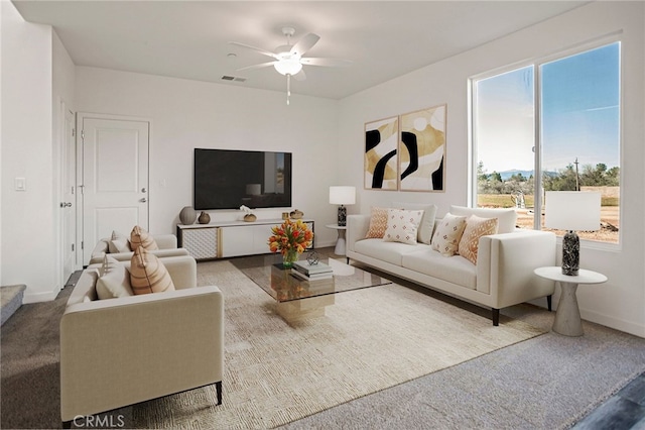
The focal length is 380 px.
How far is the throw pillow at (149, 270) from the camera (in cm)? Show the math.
Opposite edges: (140, 245), (140, 294)
Actual span ~ 25.6 cm
Span in the image = 294 - 245 = 49 px
Depth = focal length * actual span / span in the image = 380 * 25.6 / 49 = 198.5 cm
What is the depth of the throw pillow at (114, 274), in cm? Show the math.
Opposite edges: (108, 254), (108, 299)
Actual span ~ 21.7 cm
Span in the image = 299 - 254 = 45 px
Depth = focal length * actual span / span in the image = 380 * 21.7 / 45 = 183.2 cm
